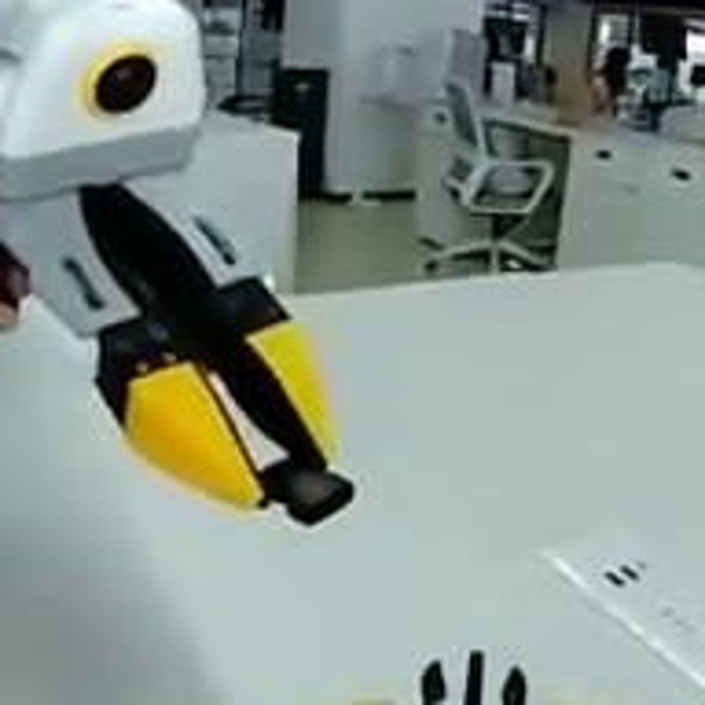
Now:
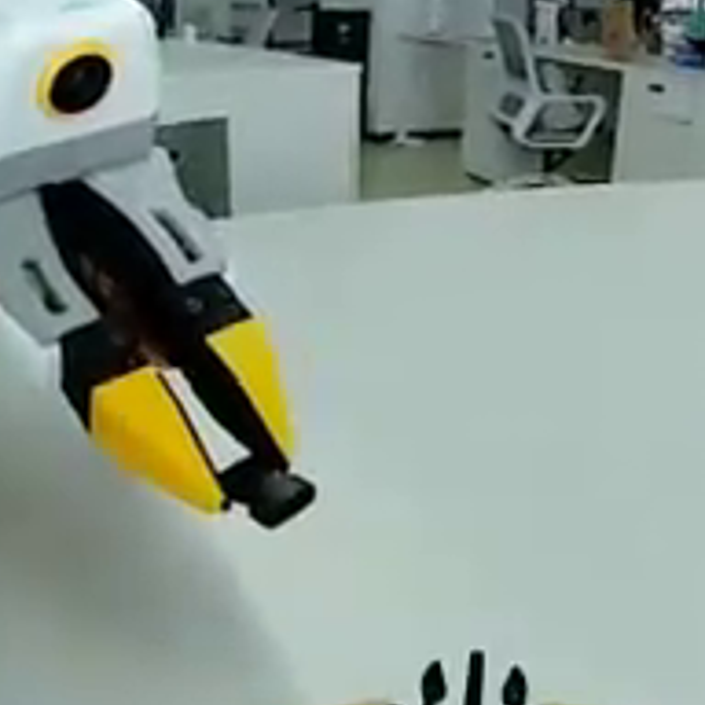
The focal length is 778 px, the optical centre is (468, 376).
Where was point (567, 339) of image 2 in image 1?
[374, 476]
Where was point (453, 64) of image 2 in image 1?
[406, 125]
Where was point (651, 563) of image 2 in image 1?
out of view
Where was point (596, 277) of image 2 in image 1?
[436, 397]
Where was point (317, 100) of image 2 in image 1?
[263, 167]
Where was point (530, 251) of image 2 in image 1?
[378, 365]
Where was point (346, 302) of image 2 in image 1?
hidden
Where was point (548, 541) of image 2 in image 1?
out of view
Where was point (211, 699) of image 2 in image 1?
out of view
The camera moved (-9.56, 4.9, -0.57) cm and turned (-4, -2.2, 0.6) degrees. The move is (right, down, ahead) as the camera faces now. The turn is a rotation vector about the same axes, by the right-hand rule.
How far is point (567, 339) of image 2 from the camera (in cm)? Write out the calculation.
Same point in image 1: (374, 476)
Lens distortion: small
Corrected for the turn = (374, 476) rotated by (4, 2.2, -0.6) degrees = (405, 422)
Disparity in x = 405 − 567 = -162 px
Pixels from centre = 405 − 468 = -63 px
Depth = (focal length × move right − pixels from centre × move ahead) / disparity = (778 × (-9.56) − (-63) × (-0.57)) / (-162) = (-7437.68 − 35.91) / (-162) = -7473.59 / (-162) = 46.1 cm
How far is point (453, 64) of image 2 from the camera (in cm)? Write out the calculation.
Same point in image 1: (406, 125)
Lens distortion: too large to triangulate
Depth ≈ 454.5 cm
